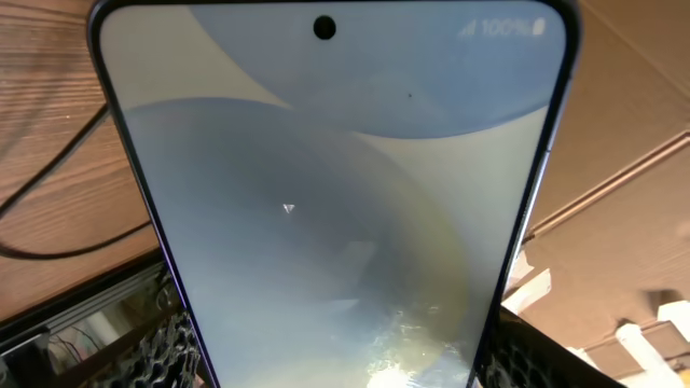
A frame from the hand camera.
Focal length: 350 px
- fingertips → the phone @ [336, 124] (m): 0.057
